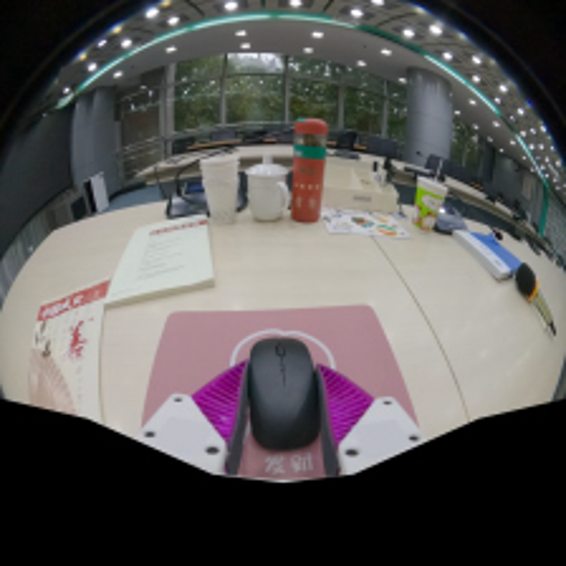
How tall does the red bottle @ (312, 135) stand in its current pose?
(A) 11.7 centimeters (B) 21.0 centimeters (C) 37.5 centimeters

B

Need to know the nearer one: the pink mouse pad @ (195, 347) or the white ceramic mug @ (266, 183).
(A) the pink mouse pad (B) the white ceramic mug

A

